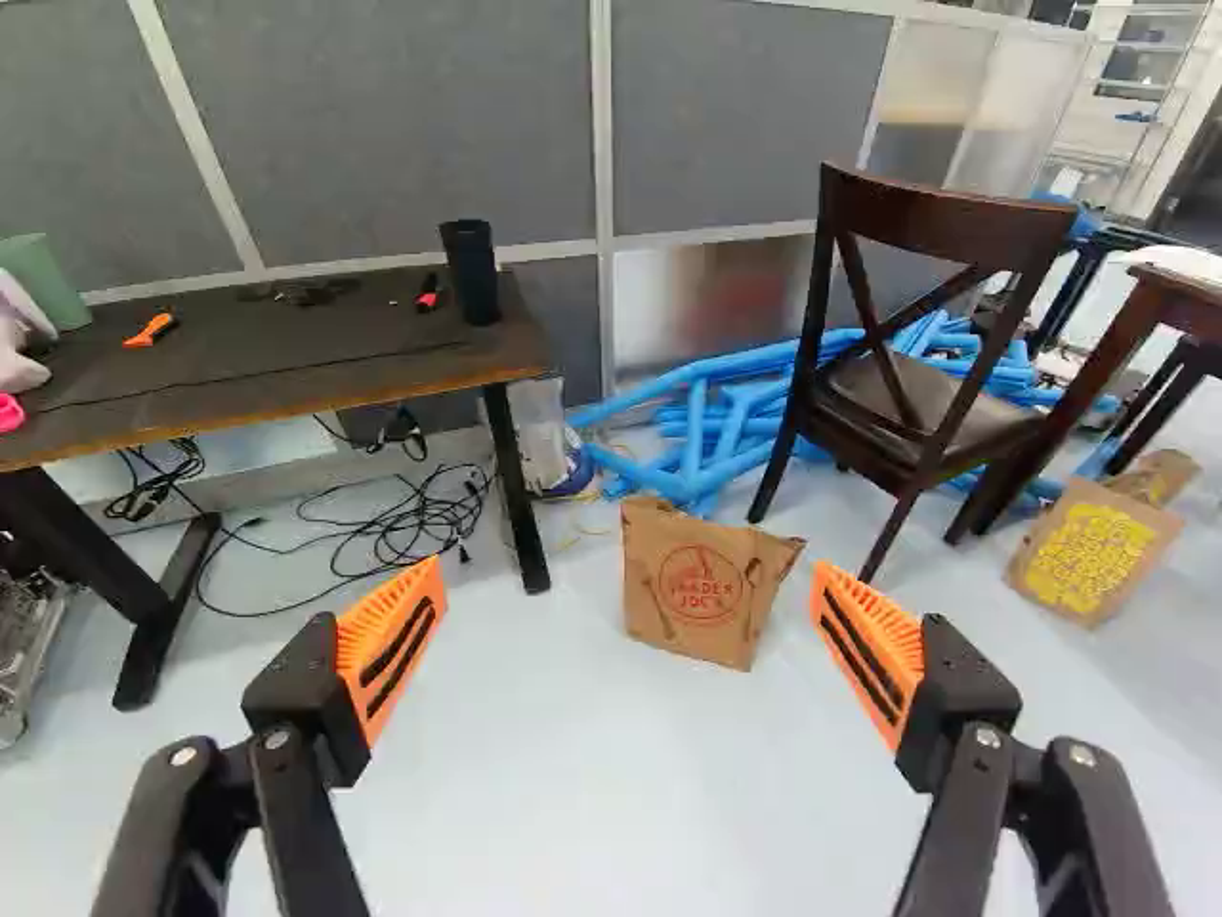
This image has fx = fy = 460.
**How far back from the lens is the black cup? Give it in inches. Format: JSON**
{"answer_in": 31.7}

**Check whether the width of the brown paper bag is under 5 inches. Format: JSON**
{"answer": false}

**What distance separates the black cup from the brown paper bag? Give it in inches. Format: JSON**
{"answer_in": 30.5}

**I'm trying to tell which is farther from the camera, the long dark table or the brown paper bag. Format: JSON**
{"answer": "brown paper bag"}

